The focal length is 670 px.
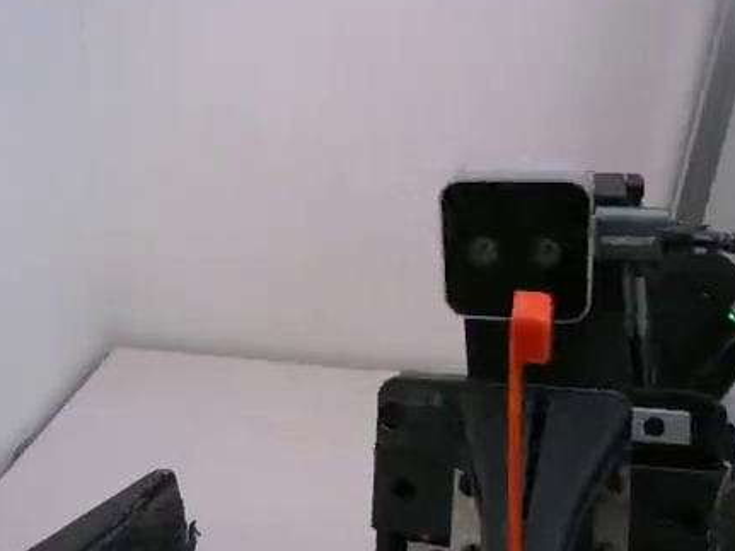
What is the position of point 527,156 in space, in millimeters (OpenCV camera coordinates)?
(215, -160, 874)

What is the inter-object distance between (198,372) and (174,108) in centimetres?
36.3

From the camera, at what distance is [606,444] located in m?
0.153

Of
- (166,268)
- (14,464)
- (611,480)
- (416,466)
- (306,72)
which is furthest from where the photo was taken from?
(166,268)

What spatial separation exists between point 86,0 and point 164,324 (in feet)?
1.459

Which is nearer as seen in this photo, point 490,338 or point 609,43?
point 490,338

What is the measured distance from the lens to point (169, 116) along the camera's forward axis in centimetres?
89.8

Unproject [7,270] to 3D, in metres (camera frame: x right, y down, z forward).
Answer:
(-0.380, -0.006, 0.753)

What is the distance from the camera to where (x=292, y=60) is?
857mm

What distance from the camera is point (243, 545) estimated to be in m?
0.679

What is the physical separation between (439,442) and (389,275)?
76.6 centimetres

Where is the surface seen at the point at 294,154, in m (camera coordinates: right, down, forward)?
(-0.096, -0.162, 0.903)

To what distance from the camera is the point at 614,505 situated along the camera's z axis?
0.167 metres

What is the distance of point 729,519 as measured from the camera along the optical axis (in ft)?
0.276

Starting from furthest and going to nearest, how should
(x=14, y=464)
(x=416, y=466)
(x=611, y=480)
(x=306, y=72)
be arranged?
(x=306, y=72), (x=14, y=464), (x=416, y=466), (x=611, y=480)

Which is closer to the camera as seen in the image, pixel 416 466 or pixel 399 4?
pixel 416 466

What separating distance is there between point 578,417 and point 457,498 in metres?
0.043

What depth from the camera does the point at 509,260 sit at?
0.184 m

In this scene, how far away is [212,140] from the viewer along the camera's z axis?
90.5 centimetres

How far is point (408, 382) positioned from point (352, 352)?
2.687 ft

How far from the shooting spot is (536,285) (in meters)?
0.184

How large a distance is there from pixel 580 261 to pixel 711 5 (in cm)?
78.1
